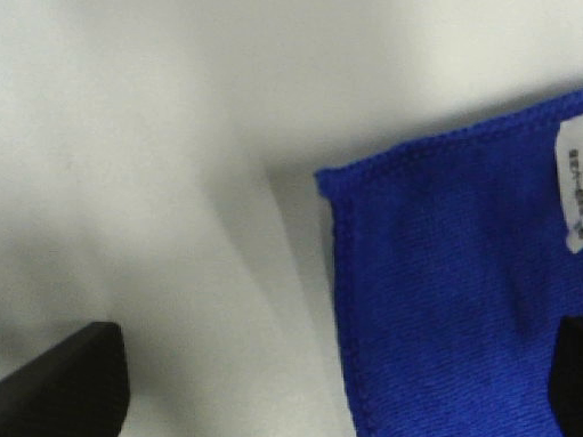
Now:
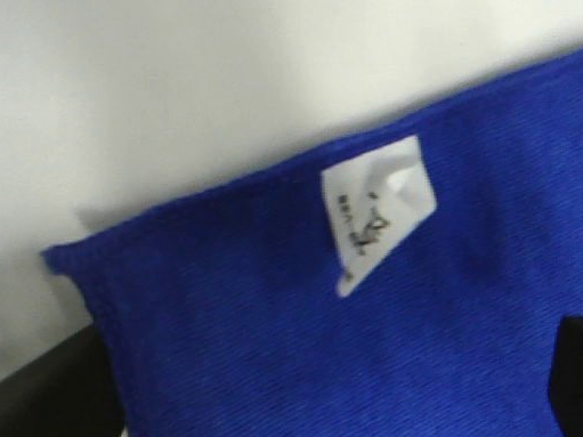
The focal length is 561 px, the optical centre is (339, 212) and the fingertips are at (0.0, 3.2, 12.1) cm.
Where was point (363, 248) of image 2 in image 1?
out of view
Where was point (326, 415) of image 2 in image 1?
[524, 369]
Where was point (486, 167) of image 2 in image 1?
out of view
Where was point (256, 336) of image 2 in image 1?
[466, 280]
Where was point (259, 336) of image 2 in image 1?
[469, 280]
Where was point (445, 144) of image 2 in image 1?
out of view
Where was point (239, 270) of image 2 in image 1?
[462, 214]
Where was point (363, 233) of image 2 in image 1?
out of view
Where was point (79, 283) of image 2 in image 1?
[334, 207]
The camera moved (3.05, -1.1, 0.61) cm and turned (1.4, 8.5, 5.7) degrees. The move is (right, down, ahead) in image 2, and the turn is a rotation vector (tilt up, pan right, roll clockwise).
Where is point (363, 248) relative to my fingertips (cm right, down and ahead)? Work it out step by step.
In image 1: out of view, so can't triangulate
Depth by eye ≈ 11.8 cm
Right of the camera = (x − centre x) × depth ÷ focal length = (363 − 339) × 11.8 ÷ 561 = 0.5 cm
Down from the camera = (y − centre y) × depth ÷ focal length = (248 − 212) × 11.8 ÷ 561 = 0.8 cm
From the fingertips = (right, down, depth) − fingertips = (0.5, 0.8, 11.8) − (0.0, 3.2, 12.1) = (0.5, -2.4, -0.3) cm
Between the fingers? no
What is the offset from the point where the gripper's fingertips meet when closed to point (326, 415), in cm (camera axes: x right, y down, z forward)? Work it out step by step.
In image 1: (524, 369)
Lens distortion: small
With the camera's turn undone = (524, 369) rotated by (-1.4, -8.5, -5.7) degrees = (451, 363)
Shift in x = 451 − 326 = 125 px
Pixels from centre = 451 − 339 = 112 px
Depth = (focal length × move right − pixels from centre × move ahead) ÷ shift = (561 × 3.05 − 112 × 0.61) ÷ 125 = (1711.05 − 68.32) ÷ 125 = 1642.73 ÷ 125 = 13.1 cm
Right of the camera = (x − centre x) × depth ÷ focal length = (326 − 339) × 13.1 ÷ 561 = -0.3 cm
Down from the camera = (y − centre y) × depth ÷ focal length = (415 − 212) × 13.1 ÷ 561 = 4.7 cm
From the fingertips = (right, down, depth) − fingertips = (-0.3, 4.7, 13.1) − (0.0, 3.2, 12.1) = (-0.3, 1.5, 1.0) cm
Between the fingers? no
